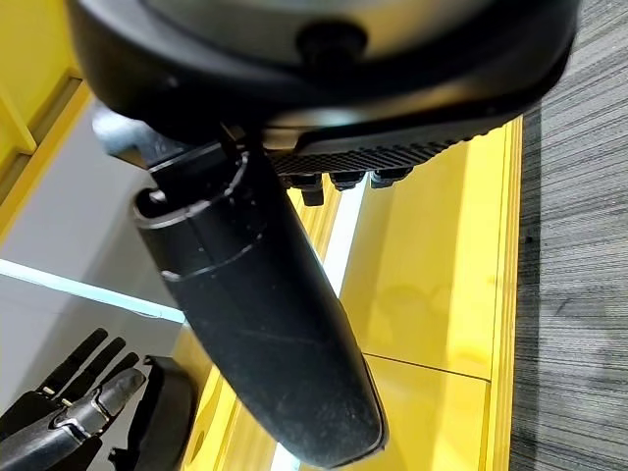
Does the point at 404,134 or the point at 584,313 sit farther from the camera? point at 584,313
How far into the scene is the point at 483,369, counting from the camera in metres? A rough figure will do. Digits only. 0.45
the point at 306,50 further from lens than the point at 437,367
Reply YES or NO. NO
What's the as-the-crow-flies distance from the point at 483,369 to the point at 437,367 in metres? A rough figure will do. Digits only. 0.08
